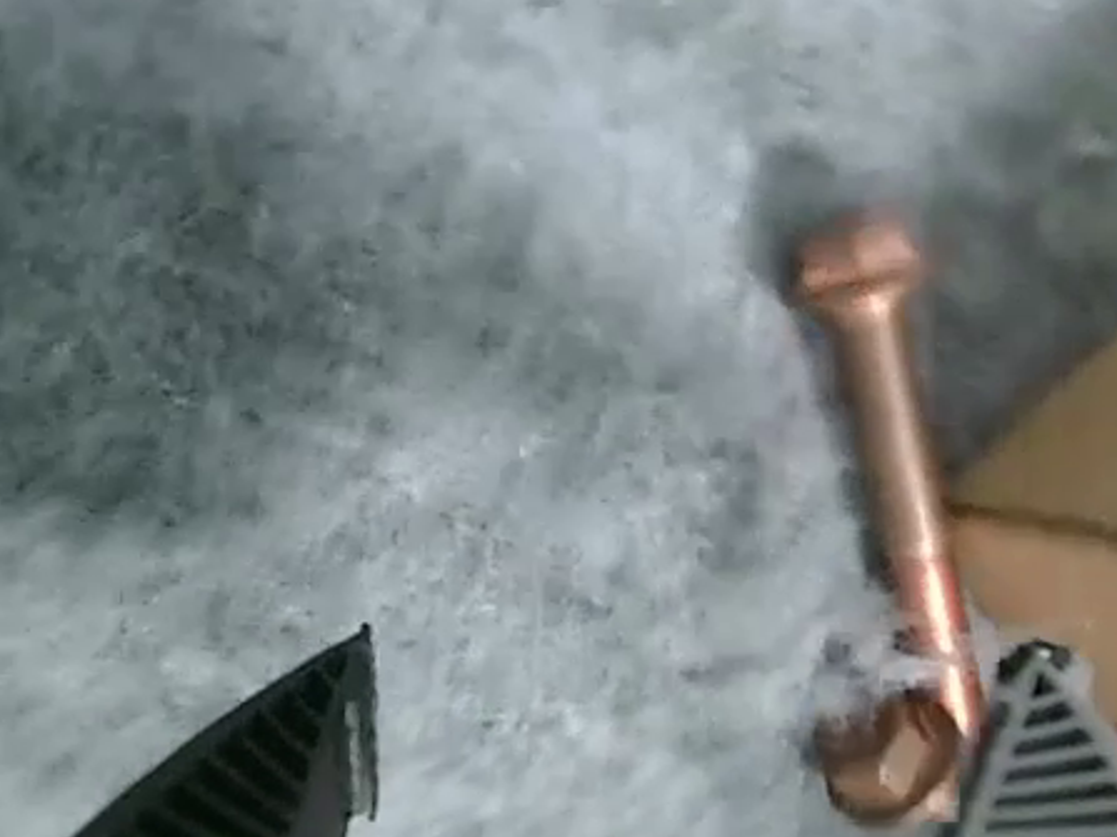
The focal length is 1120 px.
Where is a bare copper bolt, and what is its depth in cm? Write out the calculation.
Position in the image: (893, 758)
Endpoints: (878, 217), (905, 819)
Span in the image = √((905 − 878)² + (819 − 217)²) = 603 px
Physical span ≈ 7.8 cm
Distance = focal length × physical span ÷ span in the image = 1120 × 7.8 ÷ 603 = 14.5 cm
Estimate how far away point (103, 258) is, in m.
0.132
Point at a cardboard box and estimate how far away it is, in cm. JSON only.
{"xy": [1098, 520], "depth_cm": 13.5}
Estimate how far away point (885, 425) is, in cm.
15.0
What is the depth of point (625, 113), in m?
0.147
